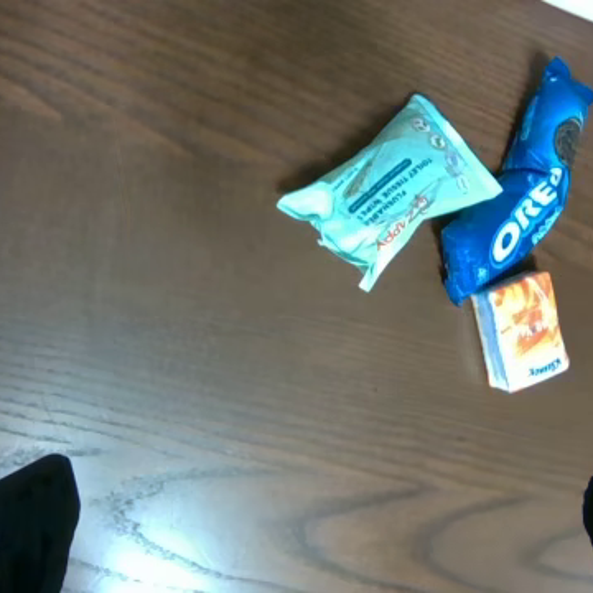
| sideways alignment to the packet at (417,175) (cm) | 5.3 to the right |
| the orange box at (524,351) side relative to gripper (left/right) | right |
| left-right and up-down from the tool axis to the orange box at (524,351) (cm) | 13.3 to the right; 12.1 down |
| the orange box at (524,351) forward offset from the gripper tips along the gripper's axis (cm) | 24.0 |
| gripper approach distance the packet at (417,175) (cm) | 24.9 |
